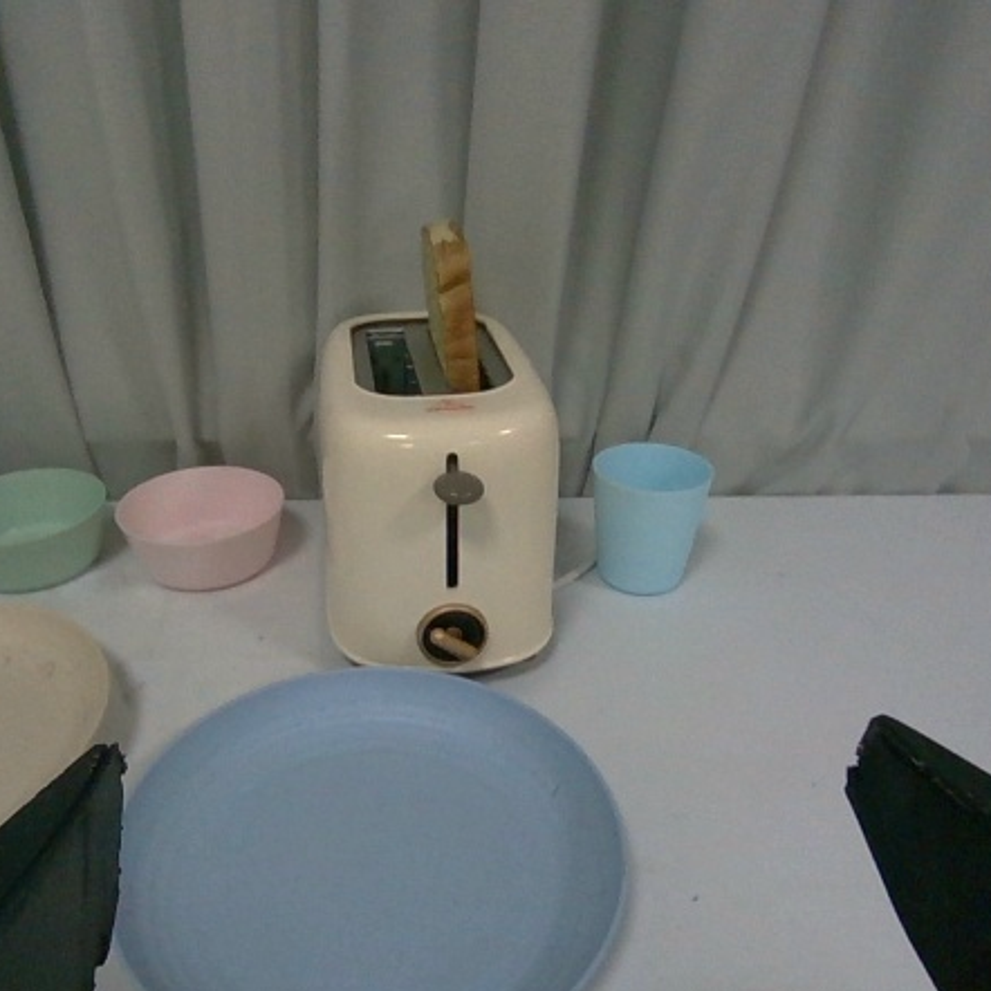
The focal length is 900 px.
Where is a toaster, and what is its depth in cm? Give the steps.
Pixel: (436, 541)
Opposite edges: (324, 493), (557, 490)
Size in pixels = √((557 - 324)² + (493 - 490)²) = 233 px
Physical size ≈ 12.7 cm
Depth = focal length × physical size / size in pixels = 900 × 12.7 / 233 = 49.1 cm
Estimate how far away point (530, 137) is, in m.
0.551
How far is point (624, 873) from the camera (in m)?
0.376
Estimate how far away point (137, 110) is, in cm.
54.9
